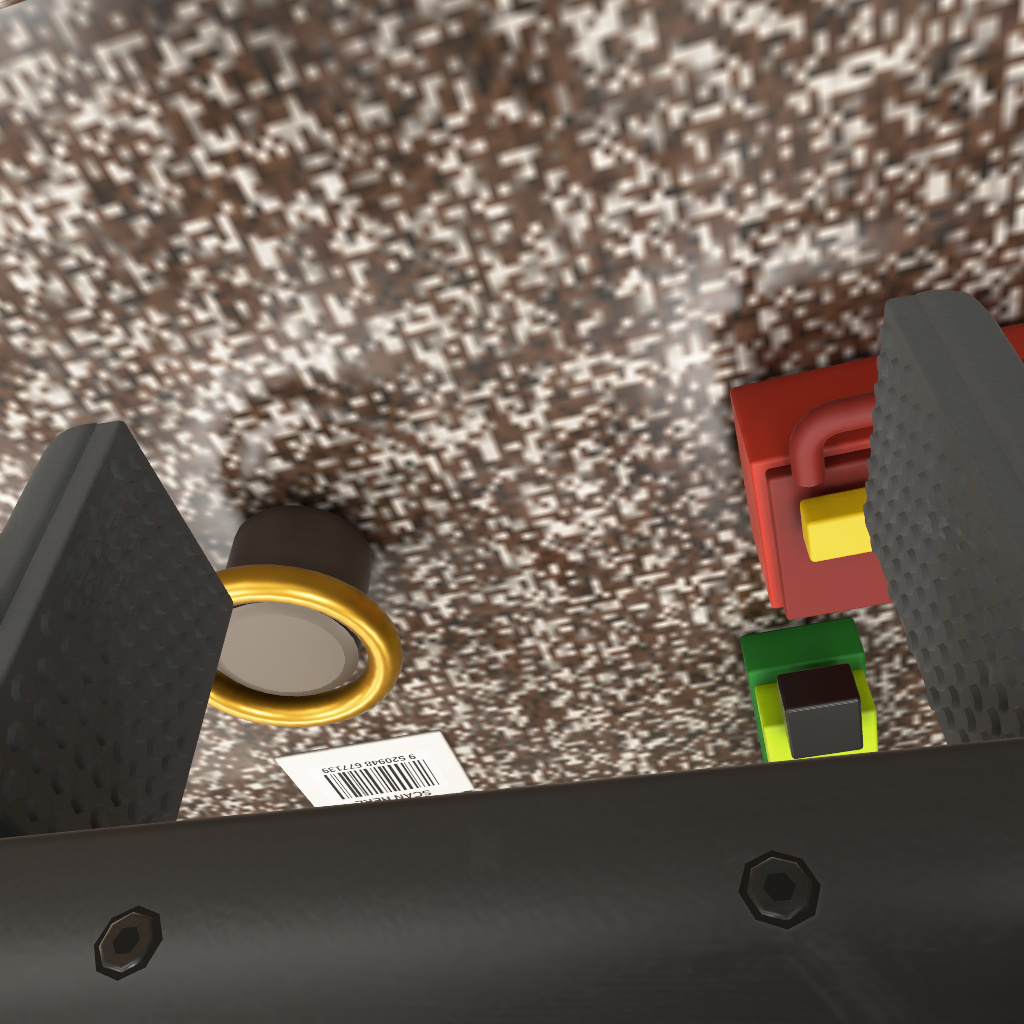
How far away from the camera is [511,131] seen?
0.332 m

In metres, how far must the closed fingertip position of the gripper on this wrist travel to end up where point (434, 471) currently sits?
0.311

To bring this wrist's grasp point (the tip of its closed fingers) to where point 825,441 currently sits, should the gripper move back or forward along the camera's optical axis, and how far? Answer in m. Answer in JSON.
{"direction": "forward", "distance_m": 0.215}

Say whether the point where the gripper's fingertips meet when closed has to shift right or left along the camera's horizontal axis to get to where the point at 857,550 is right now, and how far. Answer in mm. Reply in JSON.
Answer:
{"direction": "right", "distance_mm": 131}

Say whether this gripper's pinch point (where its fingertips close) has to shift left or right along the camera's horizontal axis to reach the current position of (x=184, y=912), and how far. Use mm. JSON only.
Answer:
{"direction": "left", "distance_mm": 22}

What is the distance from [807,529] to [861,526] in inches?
0.76

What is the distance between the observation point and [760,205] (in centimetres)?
35.1

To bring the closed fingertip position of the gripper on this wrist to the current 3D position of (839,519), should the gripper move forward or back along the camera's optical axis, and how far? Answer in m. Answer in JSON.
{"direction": "forward", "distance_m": 0.223}

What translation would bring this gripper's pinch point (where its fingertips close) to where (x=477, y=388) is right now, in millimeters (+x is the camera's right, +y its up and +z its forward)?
(-15, 47, 277)

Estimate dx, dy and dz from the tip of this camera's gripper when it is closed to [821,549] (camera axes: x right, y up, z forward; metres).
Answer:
(0.117, -0.020, 0.233)

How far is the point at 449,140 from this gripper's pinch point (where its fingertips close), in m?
0.239

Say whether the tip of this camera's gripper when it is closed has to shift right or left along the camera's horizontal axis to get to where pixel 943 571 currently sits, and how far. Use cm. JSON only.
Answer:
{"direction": "right", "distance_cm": 4.6}

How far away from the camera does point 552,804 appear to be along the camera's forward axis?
66 mm

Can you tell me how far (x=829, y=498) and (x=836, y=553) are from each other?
22 mm

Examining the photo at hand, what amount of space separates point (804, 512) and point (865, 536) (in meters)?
0.024

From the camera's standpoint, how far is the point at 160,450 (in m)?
0.431

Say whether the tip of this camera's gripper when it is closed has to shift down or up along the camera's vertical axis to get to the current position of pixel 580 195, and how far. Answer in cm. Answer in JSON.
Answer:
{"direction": "up", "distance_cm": 10.9}

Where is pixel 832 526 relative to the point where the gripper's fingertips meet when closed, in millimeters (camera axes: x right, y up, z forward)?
(119, -11, 224)

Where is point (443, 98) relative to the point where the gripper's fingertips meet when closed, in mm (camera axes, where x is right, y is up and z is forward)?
(-23, 134, 193)

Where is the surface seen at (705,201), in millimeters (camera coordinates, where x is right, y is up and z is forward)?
(70, 113, 350)
